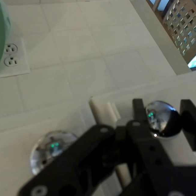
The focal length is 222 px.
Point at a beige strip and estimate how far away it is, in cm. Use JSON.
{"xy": [98, 111], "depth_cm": 17.1}
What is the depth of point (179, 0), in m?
1.487
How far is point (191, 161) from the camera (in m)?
0.167
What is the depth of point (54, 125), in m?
0.152
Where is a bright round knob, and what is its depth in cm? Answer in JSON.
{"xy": [161, 119], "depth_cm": 16.6}
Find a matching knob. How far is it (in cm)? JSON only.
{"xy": [50, 150], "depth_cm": 13.1}
